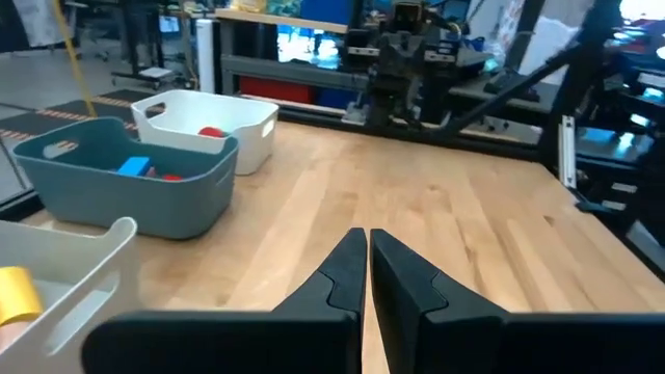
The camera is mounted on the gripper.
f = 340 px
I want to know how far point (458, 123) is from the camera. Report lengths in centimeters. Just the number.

72.3

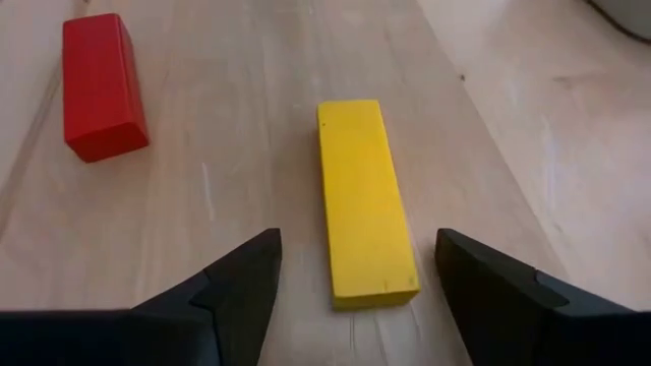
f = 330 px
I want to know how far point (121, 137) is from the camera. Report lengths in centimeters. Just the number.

12.3

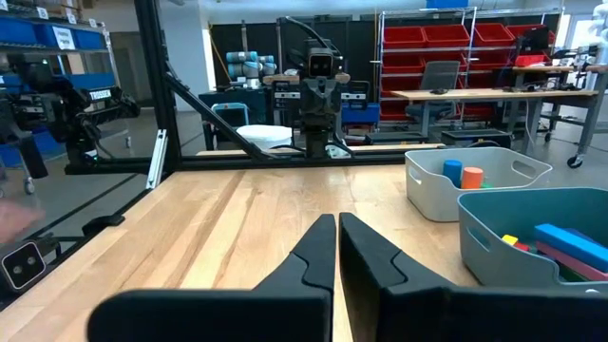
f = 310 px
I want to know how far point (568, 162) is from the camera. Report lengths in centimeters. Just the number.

305.7

